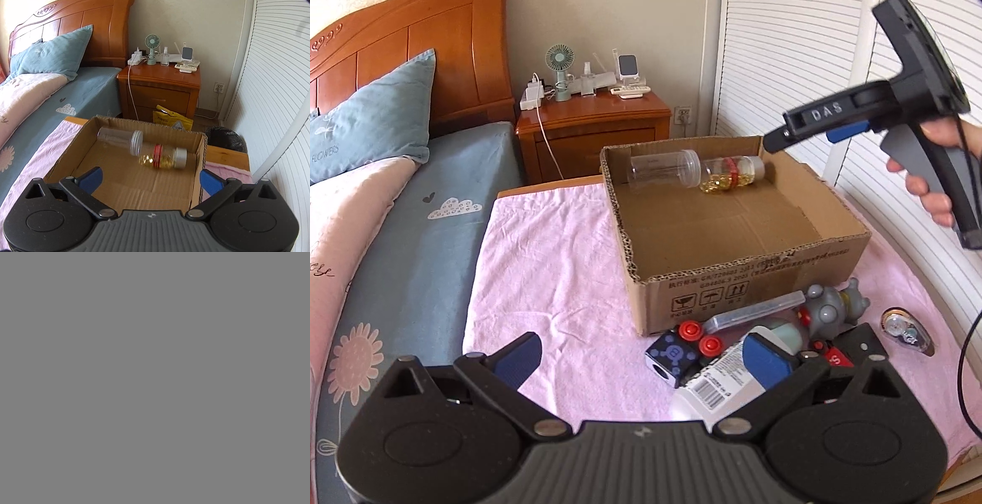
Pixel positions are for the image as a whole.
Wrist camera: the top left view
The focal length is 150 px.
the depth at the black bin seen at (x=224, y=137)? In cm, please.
Close to 83.8 centimeters.
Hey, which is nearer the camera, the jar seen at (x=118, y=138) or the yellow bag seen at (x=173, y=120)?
The jar is the nearer one.
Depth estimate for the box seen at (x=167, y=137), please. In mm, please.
Its depth is about 315 millimeters.
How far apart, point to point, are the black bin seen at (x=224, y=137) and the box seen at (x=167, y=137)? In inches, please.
25.7 inches
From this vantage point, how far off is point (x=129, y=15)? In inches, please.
About 35.2 inches.
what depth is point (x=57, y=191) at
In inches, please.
Depth: 2.8 inches.
